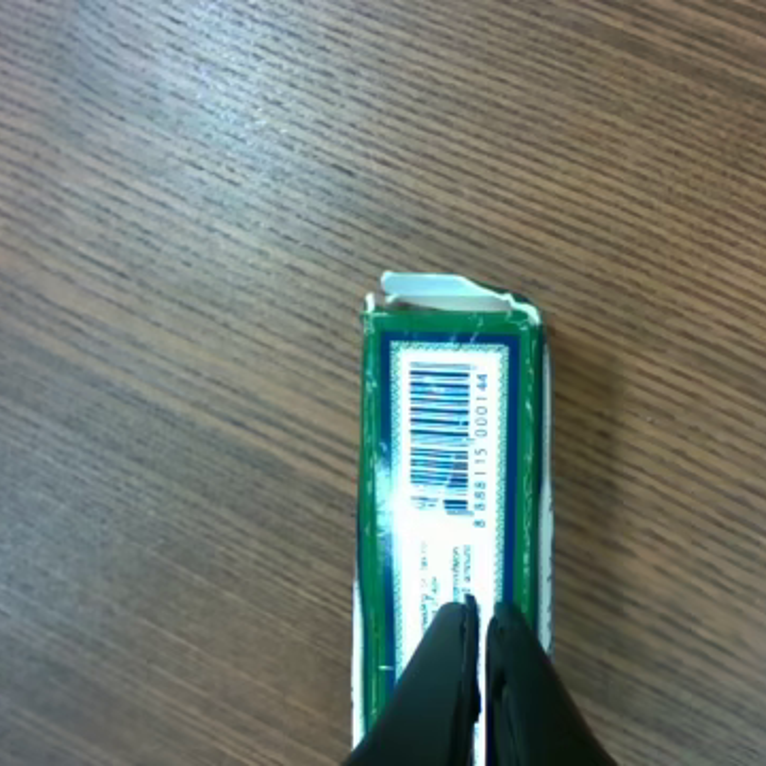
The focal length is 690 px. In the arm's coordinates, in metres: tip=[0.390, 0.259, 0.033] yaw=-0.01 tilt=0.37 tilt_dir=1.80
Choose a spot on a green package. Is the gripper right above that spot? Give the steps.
Green package: at (456, 496)
Where the gripper would land: (487, 600)
Error right in the image: about -0.004 m
Error up in the image: about 0.017 m
Image right, in the arm's axes = (cos(yaw), sin(yaw)) = (cos(-0.01), sin(-0.01)) = (1.000, -0.010)
Image up, in the arm's axes = (-sin(yaw), cos(yaw)) = (0.010, 1.000)
Move = error right * image right + error up * image up = -0.004 * (1.000, -0.010) + 0.017 * (0.010, 1.000) = (-0.004, 0.017) m
Target = tip + move = (0.390, 0.259) + (-0.004, 0.017) = (0.386, 0.276) m
Distance to move = sqrt((-0.004)^2 + 0.017^2) = 0.017 m
Lined up (within 0.02 m)? 0.017 < 0.02, so yes
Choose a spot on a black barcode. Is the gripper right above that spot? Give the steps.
Black barcode: at (437, 375)
Where the gripper would land: (487, 600)
Error right in the image: about -0.007 m
Error up in the image: about 0.035 m
Image right, in the arm's axes = (cos(yaw), sin(yaw)) = (cos(-0.01), sin(-0.01)) = (1.000, -0.010)
Image up, in the arm's axes = (-sin(yaw), cos(yaw)) = (0.010, 1.000)
Move = error right * image right + error up * image up = -0.007 * (1.000, -0.010) + 0.035 * (0.010, 1.000) = (-0.007, 0.035) m
Target = tip + move = (0.390, 0.259) + (-0.007, 0.035) = (0.383, 0.294) m
Distance to move = sqrt((-0.007)^2 + 0.035^2) = 0.036 m
Lined up (within 0.02 m)? 0.036 >= 0.02, so no
